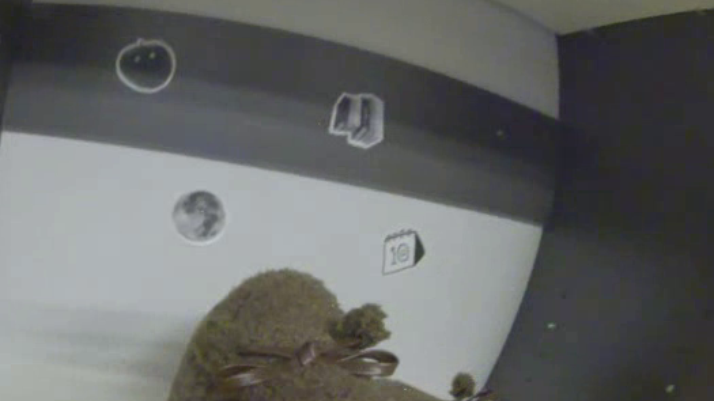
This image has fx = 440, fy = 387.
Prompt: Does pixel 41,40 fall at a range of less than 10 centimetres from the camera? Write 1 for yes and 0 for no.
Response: 0

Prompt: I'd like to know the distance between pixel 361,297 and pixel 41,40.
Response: Roughly 34.3 centimetres

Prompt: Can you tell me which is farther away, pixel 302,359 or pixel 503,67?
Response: Pixel 503,67

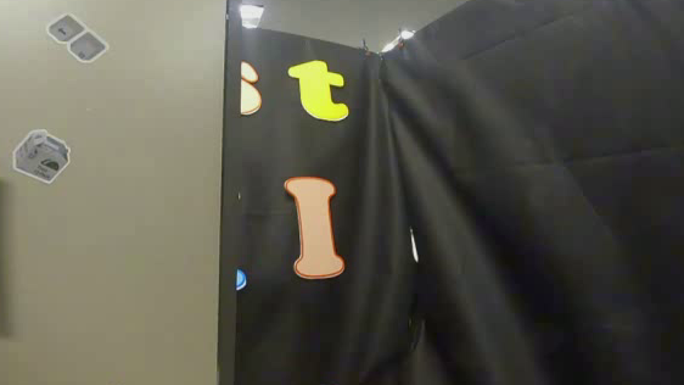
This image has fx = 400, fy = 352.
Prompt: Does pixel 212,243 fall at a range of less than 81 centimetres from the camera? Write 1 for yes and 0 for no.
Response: 1

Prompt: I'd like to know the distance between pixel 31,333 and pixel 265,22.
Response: Roughly 145.8 centimetres

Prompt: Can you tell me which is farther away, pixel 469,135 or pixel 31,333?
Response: Pixel 469,135

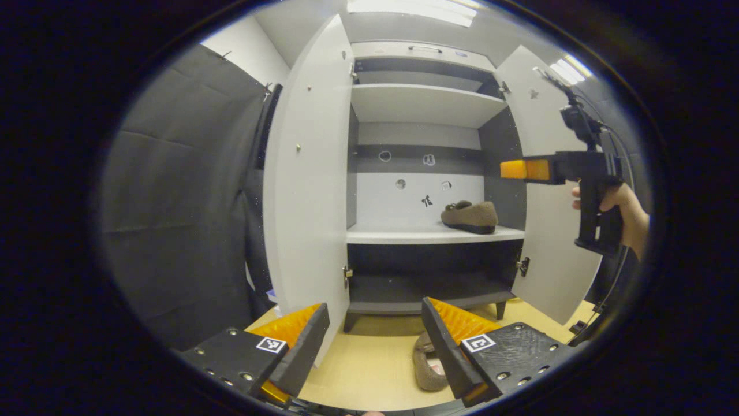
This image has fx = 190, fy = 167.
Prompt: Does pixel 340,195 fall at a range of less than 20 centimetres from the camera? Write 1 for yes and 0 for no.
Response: 0

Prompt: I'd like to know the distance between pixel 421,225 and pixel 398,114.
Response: Roughly 46.1 centimetres

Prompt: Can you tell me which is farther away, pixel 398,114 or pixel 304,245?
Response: Pixel 398,114

